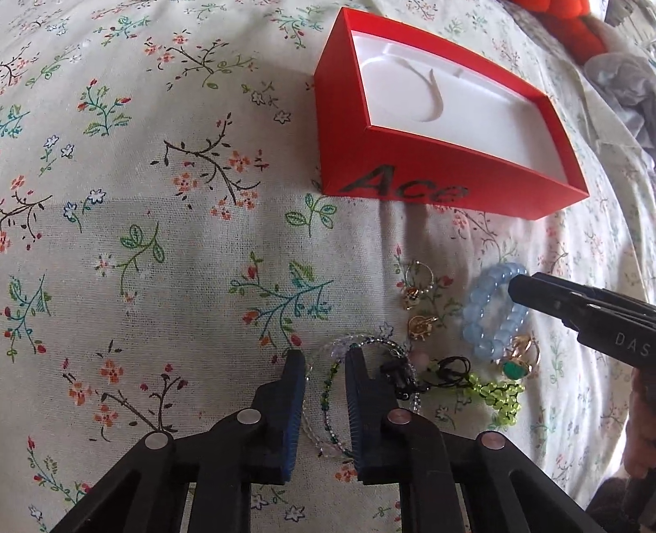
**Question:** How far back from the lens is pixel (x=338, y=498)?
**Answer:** 0.116m.

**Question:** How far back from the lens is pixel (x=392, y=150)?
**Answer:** 0.110m.

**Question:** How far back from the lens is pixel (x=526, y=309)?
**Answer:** 0.180m.

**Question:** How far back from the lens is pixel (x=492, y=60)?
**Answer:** 0.286m.

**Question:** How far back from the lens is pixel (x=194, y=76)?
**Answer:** 0.134m.

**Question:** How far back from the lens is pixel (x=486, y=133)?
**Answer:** 0.150m.

